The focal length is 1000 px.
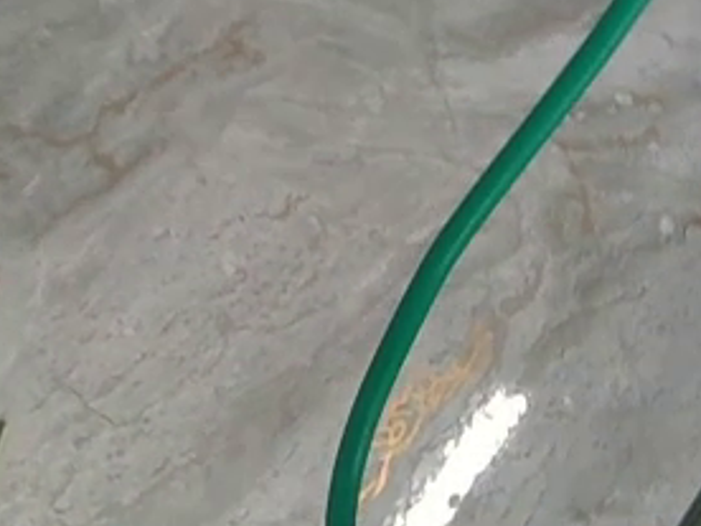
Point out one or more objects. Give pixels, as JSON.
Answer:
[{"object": "green cable", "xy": [491, 186]}]

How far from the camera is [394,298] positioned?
0.293m

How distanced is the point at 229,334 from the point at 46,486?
64mm

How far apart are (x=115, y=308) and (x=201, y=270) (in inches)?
1.04

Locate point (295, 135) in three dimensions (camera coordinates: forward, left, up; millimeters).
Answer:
(290, 16, 37)

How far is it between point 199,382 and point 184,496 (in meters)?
0.031

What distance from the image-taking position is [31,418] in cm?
25.8

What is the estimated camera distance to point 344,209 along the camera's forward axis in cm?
29.2

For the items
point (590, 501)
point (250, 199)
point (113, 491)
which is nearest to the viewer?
point (113, 491)

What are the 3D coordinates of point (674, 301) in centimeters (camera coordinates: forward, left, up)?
(32.0, -9.6, -1.1)

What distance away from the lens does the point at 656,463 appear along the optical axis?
0.311 metres

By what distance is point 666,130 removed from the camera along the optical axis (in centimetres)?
32.7

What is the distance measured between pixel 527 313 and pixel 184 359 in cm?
10.3

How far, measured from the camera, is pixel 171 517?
0.266 m

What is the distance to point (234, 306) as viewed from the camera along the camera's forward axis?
27.8cm

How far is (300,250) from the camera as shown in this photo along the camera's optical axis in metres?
0.286

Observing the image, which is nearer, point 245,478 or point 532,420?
point 245,478
